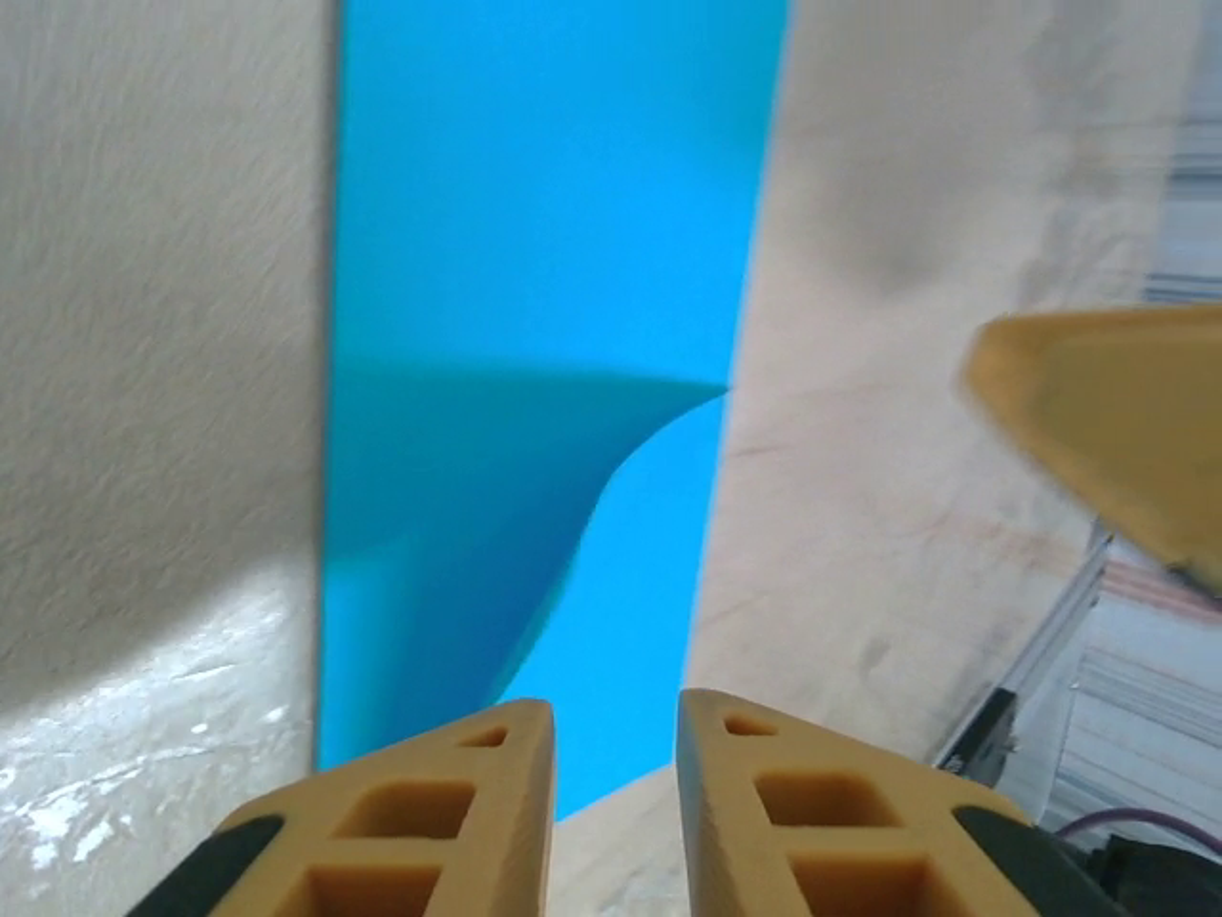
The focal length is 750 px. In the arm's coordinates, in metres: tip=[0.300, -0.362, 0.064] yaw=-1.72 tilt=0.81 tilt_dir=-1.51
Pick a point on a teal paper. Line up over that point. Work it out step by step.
Teal paper: pixel (548, 161)
Going straight down, the gripper lands at: (410, 599)
Error right in the picture: about 0.029 m
Error up in the picture: about 0.070 m
Picture right, in the arm's axes = (cos(yaw), sin(yaw)) = (cos(-1.72), sin(-1.72)) = (-0.149, -0.989)
Picture up, in the arm's axes = (-sin(yaw), cos(yaw)) = (0.989, -0.149)
Move = error right * picture right + error up * picture up = 0.029 * (-0.149, -0.989) + 0.070 * (0.989, -0.149) = (0.065, -0.039) m
New position = tip + move = (0.300, -0.362) + (0.065, -0.039) = (0.365, -0.401) m
Length of the move = sqrt(0.065^2 + (-0.039)^2) = 0.076 m
Already lined up (within 0.02 m)? 0.076 >= 0.02, so no
